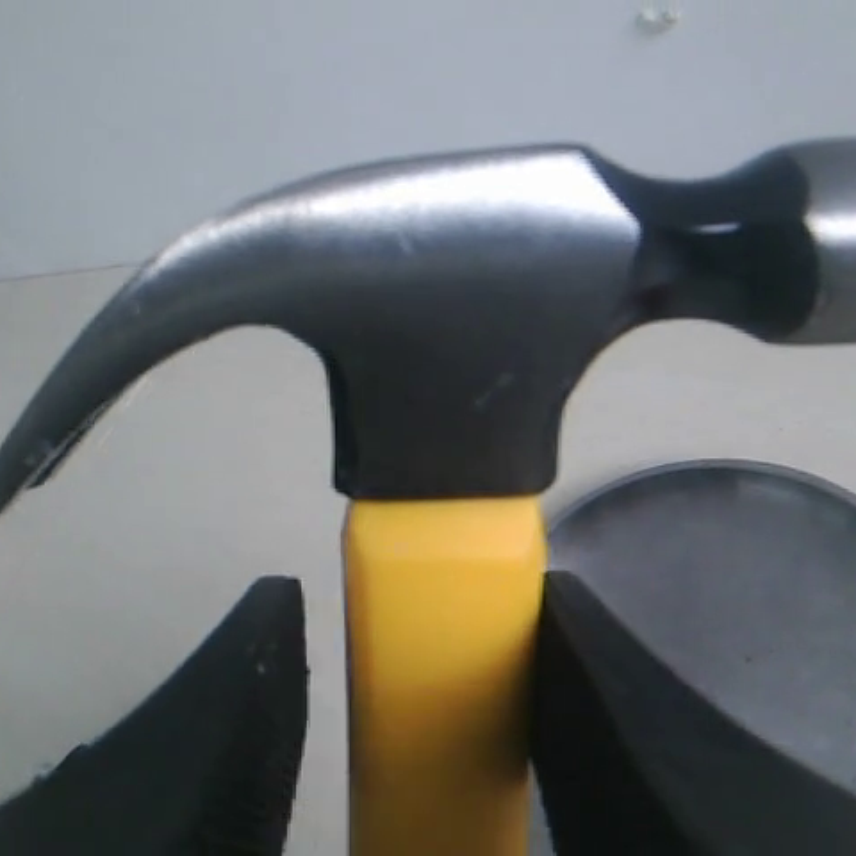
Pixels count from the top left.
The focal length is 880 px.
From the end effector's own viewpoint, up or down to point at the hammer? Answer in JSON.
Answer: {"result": "up"}
